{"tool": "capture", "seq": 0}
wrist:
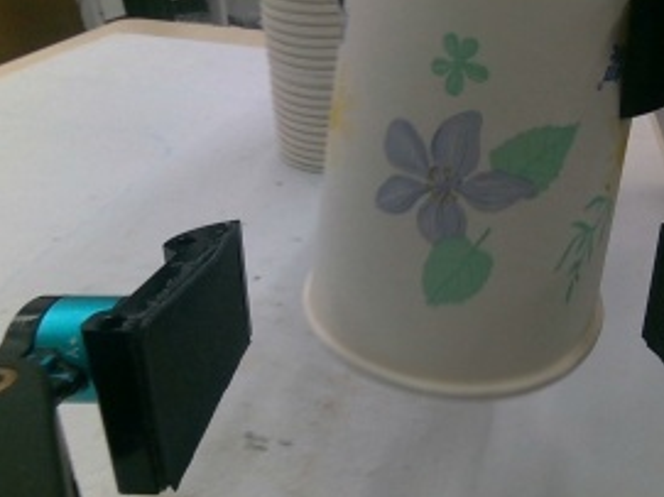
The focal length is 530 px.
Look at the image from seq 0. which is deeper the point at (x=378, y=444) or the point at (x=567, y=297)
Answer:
point at (x=378, y=444)
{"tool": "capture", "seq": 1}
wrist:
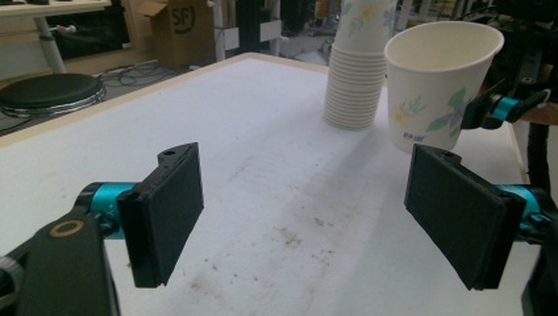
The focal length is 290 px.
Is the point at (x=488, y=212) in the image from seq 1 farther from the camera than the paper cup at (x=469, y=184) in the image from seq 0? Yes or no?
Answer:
no
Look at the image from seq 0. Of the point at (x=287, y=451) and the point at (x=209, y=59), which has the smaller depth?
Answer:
point at (x=287, y=451)
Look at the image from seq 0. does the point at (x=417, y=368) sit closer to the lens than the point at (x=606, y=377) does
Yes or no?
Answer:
yes
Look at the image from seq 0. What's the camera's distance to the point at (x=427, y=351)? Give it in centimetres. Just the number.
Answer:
10.6
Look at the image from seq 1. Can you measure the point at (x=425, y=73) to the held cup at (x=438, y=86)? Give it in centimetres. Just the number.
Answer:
1.3
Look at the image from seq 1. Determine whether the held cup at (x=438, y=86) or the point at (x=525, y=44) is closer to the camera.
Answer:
held cup at (x=438, y=86)
